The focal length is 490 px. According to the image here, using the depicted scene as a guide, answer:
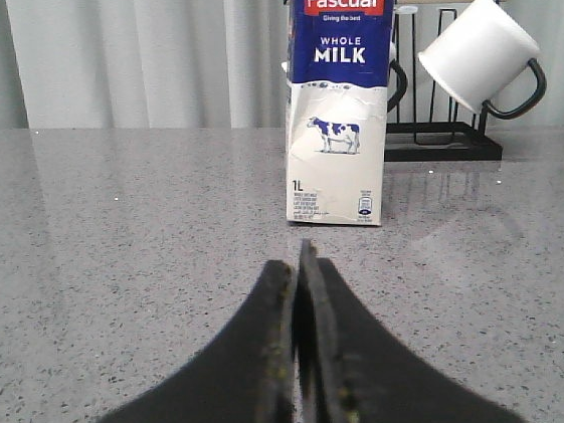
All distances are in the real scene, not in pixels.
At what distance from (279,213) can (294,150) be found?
0.074 m

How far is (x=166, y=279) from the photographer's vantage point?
1.078 ft

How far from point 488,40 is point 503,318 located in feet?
1.004

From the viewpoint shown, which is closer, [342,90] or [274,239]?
[342,90]

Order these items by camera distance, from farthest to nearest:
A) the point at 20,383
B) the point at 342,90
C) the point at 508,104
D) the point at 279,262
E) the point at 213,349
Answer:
the point at 508,104 > the point at 342,90 > the point at 20,383 > the point at 279,262 > the point at 213,349

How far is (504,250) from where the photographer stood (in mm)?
354

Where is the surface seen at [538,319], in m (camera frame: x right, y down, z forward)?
(0.143, 0.060, 0.280)

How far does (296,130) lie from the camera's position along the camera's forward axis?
1.193 feet

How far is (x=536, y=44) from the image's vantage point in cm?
47.7

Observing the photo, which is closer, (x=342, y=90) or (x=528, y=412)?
(x=528, y=412)

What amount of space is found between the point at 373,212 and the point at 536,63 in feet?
0.827

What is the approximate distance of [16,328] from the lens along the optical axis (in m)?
0.285

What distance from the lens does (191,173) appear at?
52.9cm

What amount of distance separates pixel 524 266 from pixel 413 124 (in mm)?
346

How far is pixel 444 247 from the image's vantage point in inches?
14.20

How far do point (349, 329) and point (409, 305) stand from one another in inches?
8.91

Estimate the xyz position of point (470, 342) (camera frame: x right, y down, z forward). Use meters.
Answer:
(0.099, 0.068, 0.264)

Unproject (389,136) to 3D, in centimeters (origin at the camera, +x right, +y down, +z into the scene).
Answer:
(13.9, -9.8, 63.4)

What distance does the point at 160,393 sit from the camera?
0.064m

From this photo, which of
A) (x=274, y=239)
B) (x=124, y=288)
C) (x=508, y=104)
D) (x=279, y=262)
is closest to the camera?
(x=279, y=262)

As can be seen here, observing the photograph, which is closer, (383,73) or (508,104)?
(383,73)

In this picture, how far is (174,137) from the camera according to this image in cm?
67.7

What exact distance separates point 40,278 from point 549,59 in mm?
669
